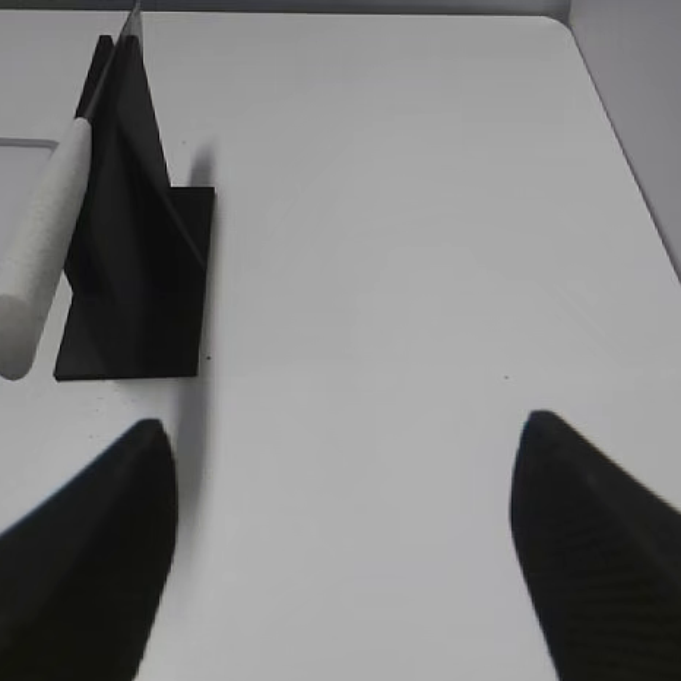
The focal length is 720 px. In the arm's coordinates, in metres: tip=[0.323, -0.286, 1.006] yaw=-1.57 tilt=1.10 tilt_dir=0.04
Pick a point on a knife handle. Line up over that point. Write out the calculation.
Knife handle: pixel (37, 253)
Where the gripper would land: below the image
Gap right in the image: about -0.117 m
Gap up in the image: about 0.131 m
Image right, in the arm's axes = (cos(yaw), sin(yaw)) = (cos(-1.57), sin(-1.57)) = (0.001, -1.000)
Image up, in the arm's axes = (-sin(yaw), cos(yaw)) = (1.000, 0.001)
Move = gap right * image right + gap up * image up = -0.117 * (0.001, -1.000) + 0.131 * (1.000, 0.001) = (0.131, 0.117) m
Target = tip + move = (0.323, -0.286) + (0.131, 0.117) = (0.454, -0.169) m
Distance to move = sqrt(0.131^2 + 0.117^2) = 0.176 m
Lined up to begin with (within 0.02 m)? 0.176 >= 0.02, so no
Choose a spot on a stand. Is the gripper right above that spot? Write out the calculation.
Stand: pixel (135, 256)
Where the gripper would land: below the image
Gap right in the image: about -0.123 m
Gap up in the image: about 0.216 m
Image right, in the arm's axes = (cos(yaw), sin(yaw)) = (cos(-1.57), sin(-1.57)) = (0.001, -1.000)
Image up, in the arm's axes = (-sin(yaw), cos(yaw)) = (1.000, 0.001)
Move = gap right * image right + gap up * image up = -0.123 * (0.001, -1.000) + 0.216 * (1.000, 0.001) = (0.216, 0.123) m
Target = tip + move = (0.323, -0.286) + (0.216, 0.123) = (0.539, -0.163) m
Distance to move = sqrt(0.216^2 + 0.123^2) = 0.249 m
Lined up (within 0.02 m)? 0.249 >= 0.02, so no
